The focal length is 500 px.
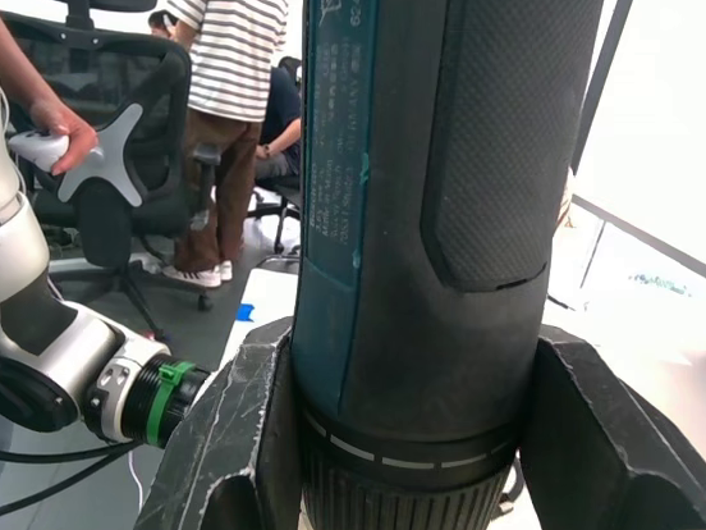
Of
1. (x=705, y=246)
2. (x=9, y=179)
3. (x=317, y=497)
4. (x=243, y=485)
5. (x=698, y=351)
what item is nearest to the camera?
(x=243, y=485)

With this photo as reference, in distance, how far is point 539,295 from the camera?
0.224ft

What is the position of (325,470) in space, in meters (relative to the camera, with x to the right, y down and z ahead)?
(-0.004, 0.032, 0.077)

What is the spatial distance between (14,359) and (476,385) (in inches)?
13.54

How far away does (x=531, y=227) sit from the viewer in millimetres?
62

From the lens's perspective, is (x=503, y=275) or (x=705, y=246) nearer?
(x=503, y=275)

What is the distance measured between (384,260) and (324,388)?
22 millimetres

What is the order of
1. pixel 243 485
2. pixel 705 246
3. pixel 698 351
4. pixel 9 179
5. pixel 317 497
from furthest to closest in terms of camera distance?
pixel 705 246
pixel 698 351
pixel 9 179
pixel 317 497
pixel 243 485

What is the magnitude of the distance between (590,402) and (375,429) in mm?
28

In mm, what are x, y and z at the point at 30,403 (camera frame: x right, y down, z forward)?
(-203, 87, 319)

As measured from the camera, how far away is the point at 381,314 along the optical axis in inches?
2.48

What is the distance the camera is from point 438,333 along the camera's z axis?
6.3cm

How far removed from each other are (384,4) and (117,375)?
32.6 cm

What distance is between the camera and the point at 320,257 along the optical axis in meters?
0.066

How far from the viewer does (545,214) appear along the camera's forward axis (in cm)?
6.3

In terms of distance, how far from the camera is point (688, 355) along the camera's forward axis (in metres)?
0.695

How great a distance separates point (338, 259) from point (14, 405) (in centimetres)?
34.6

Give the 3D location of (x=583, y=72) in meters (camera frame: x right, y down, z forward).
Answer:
(0.028, -0.024, 0.061)

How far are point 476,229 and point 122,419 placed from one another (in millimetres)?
322

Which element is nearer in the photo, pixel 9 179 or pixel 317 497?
pixel 317 497

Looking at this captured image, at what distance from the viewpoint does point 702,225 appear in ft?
3.195

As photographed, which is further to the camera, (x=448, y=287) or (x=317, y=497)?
(x=317, y=497)

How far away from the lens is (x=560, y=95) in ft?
0.193
